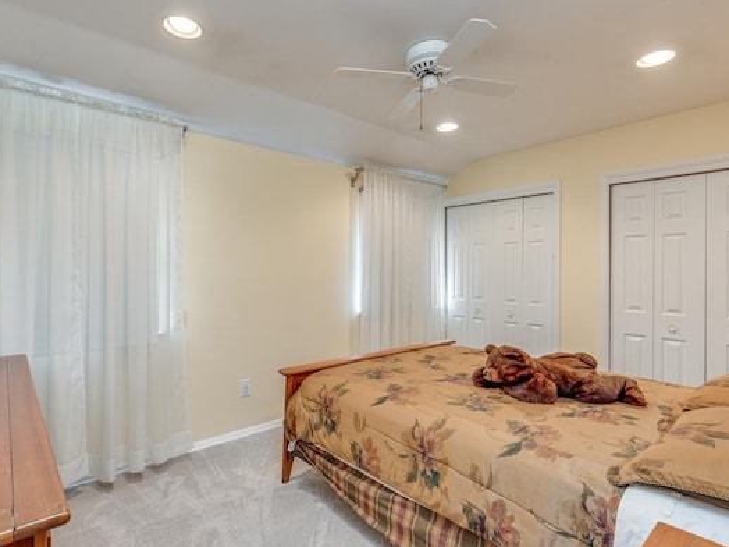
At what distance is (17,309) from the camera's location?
2.04 meters

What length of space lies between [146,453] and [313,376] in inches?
49.9

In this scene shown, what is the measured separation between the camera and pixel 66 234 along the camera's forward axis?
2168mm

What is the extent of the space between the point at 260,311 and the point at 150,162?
1.37 metres

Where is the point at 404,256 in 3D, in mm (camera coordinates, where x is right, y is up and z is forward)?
(399, 174, 4045)

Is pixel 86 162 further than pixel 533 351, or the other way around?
pixel 533 351

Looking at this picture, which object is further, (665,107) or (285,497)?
(665,107)

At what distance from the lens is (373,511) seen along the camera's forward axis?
5.79 ft

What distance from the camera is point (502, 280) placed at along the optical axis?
3930mm

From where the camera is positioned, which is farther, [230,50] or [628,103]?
[628,103]

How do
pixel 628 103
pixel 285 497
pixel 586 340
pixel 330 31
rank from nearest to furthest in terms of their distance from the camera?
pixel 330 31 < pixel 285 497 < pixel 628 103 < pixel 586 340

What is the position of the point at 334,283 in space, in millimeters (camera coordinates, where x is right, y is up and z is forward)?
(-293, -91, 3673)

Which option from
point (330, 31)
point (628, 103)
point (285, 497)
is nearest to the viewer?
point (330, 31)

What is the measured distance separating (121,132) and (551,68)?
259cm

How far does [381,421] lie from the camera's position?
5.74 ft

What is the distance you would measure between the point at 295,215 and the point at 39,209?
5.84ft

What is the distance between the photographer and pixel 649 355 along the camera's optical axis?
3.06 meters

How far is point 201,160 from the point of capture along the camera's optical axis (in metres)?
2.84

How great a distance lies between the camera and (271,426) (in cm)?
321

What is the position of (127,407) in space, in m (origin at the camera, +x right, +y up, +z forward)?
(-1.51, -0.85, 2.41)

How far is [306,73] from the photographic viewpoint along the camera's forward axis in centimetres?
222

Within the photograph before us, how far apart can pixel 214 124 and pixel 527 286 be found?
3.04 m

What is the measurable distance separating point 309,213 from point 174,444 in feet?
6.81
